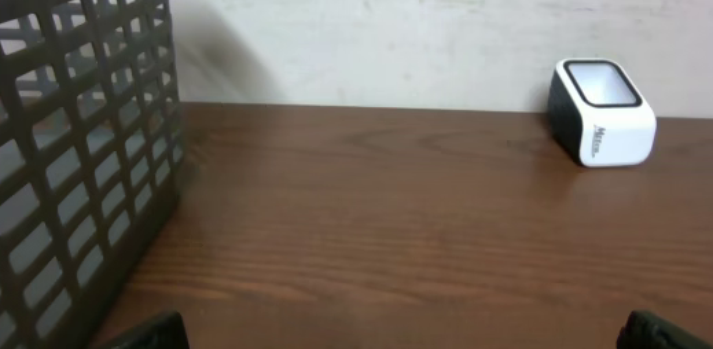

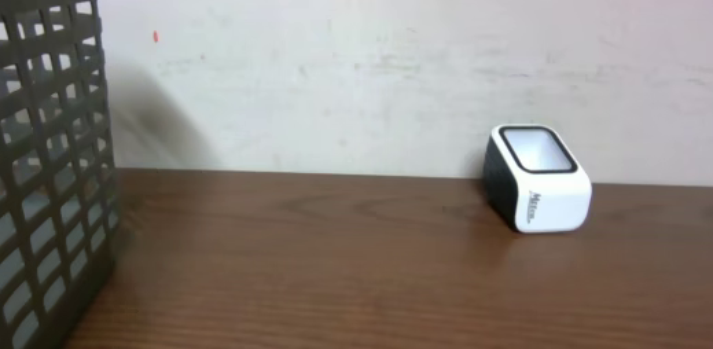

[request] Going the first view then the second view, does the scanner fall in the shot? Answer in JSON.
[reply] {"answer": "yes"}
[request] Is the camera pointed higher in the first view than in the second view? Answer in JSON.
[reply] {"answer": "no"}
